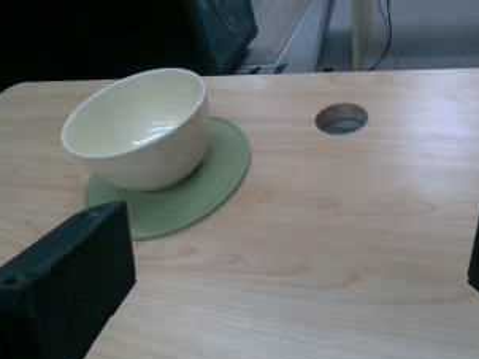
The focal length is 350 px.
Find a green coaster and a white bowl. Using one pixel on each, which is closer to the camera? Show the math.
Green coaster: at (167, 210), depth: about 28.4 cm
White bowl: at (135, 131), depth: about 34.0 cm
Depths: 28.4 < 34.0
Closer: green coaster
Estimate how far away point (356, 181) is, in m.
0.269
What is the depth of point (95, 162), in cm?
24.8
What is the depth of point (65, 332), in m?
0.063
